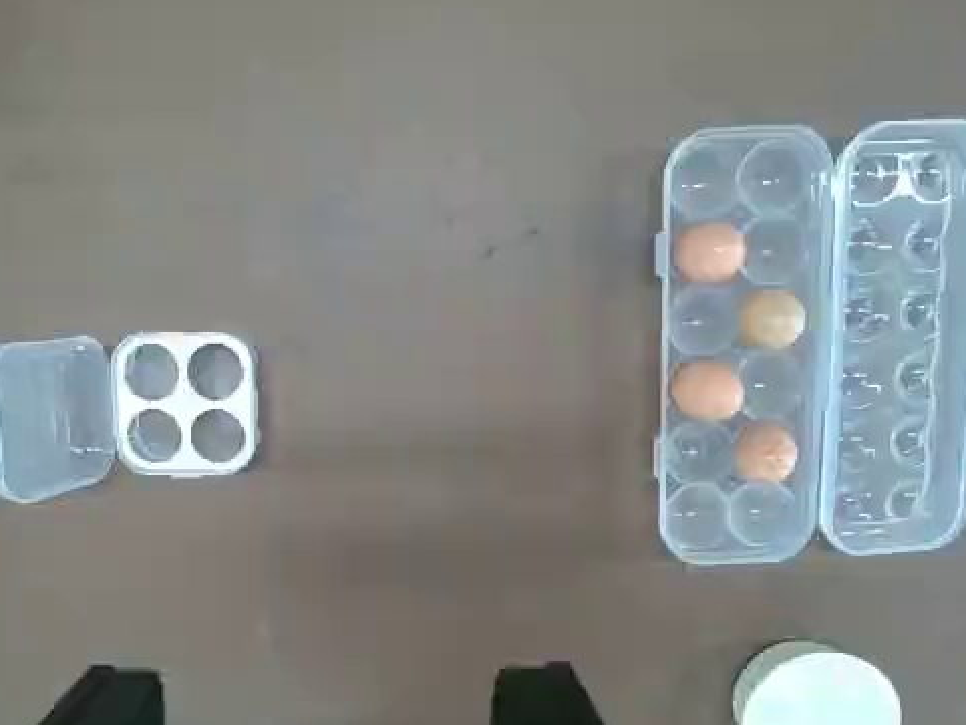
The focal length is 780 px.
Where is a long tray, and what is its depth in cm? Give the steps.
Position in the image: (741, 347)
Opposite edges: (837, 162), (837, 546)
Span in the image = 546 − 162 = 384 px
Real span ≈ 26.5 cm
Depth = focal length × real span ÷ span in the image = 780 × 26.5 ÷ 384 = 53.8 cm
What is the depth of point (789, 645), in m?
0.595
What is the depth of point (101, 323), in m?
0.572
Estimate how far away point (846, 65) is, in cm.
52.4
